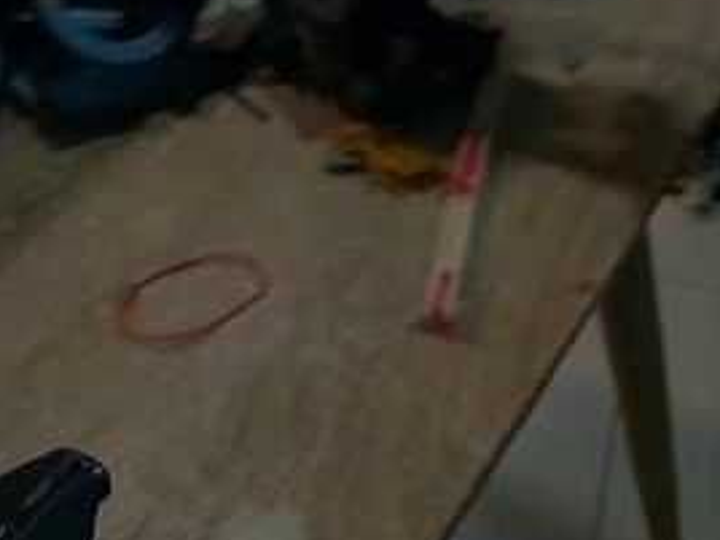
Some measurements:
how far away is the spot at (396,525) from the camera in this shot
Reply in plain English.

From the lens, the spot at (396,525) is about 25.2 centimeters away.

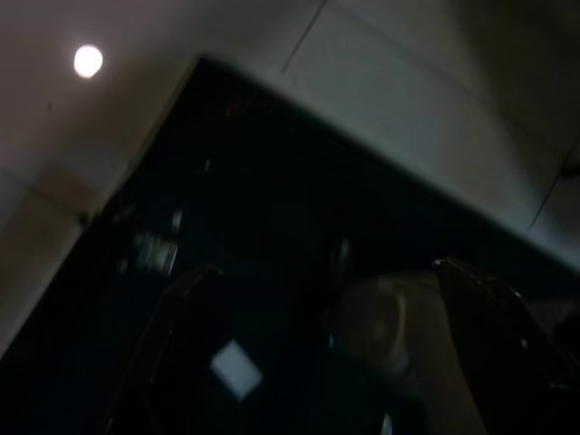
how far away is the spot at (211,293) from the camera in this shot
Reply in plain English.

From the lens, the spot at (211,293) is about 9.7 centimeters away.

